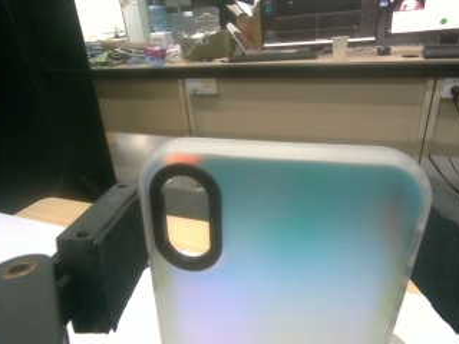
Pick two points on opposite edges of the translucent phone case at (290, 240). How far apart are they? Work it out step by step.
Physical size ≈ 6.8 cm
Edge pixels: (147, 240), (419, 240)
Size in pixels = 419 - 147 = 272 px
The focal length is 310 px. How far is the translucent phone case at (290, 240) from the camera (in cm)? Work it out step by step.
Distance from the camera = focal length * physical size / size in pixels = 310 * 6.8 / 272 = 7.8 cm
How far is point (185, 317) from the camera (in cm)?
8.9
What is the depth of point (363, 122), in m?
1.46
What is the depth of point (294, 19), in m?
1.66
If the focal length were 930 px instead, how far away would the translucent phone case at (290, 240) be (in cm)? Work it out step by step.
Distance from the camera = focal length * physical size / size in pixels = 930 * 6.8 / 272 = 23.2 cm
